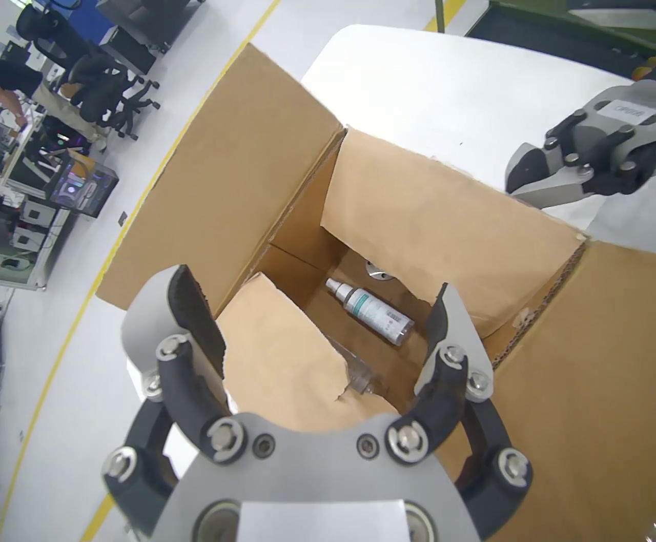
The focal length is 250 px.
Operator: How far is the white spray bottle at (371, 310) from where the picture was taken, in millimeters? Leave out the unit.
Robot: 322
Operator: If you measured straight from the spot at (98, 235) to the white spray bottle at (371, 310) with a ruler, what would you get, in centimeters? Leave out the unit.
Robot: 291.0
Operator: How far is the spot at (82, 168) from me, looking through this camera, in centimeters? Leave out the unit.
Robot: 210.0
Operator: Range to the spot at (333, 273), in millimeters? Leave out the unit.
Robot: 398
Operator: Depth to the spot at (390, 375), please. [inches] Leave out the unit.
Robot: 12.8
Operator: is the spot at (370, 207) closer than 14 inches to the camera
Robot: yes
